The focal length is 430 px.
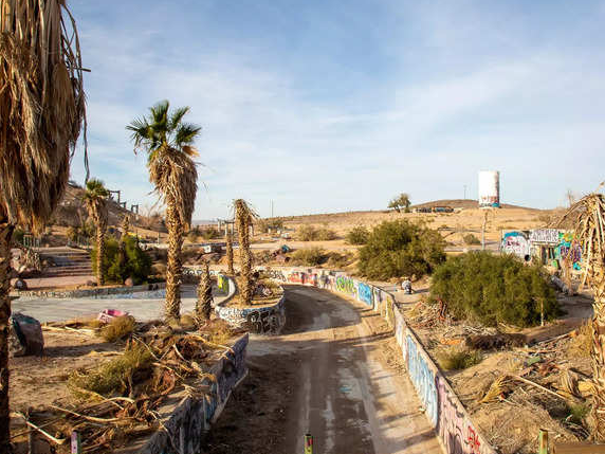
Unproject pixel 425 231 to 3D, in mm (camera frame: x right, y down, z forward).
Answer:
(11396, 407, 39498)

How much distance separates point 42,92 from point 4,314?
3.57m

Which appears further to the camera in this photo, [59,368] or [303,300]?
[303,300]

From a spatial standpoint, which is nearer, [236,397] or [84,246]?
[236,397]

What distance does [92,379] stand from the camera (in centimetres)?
1046

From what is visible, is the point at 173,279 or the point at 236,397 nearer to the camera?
the point at 236,397

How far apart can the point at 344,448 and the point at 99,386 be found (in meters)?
6.14

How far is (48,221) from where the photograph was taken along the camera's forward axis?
25.0ft

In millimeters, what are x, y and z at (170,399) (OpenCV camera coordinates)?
(-2902, 3817, 9624)

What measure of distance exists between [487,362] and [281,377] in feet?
23.9

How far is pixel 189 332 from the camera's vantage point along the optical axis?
1608cm

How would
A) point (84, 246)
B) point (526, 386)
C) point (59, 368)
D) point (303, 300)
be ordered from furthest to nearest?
point (84, 246) > point (303, 300) > point (59, 368) > point (526, 386)

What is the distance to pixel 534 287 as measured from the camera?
59.2ft

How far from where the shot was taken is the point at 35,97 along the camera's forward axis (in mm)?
6813

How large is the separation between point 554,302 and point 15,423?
19.0m

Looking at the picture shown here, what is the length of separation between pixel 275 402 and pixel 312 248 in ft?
147

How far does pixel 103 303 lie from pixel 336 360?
1649cm

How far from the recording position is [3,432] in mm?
7017

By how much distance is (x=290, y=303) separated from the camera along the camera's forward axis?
1250 inches

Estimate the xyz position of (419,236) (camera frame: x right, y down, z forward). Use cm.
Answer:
(1071, 89, 3914)

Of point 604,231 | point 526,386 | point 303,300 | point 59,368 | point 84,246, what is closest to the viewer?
point 604,231

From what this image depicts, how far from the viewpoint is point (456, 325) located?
63.3ft

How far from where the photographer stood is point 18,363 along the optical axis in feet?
44.0
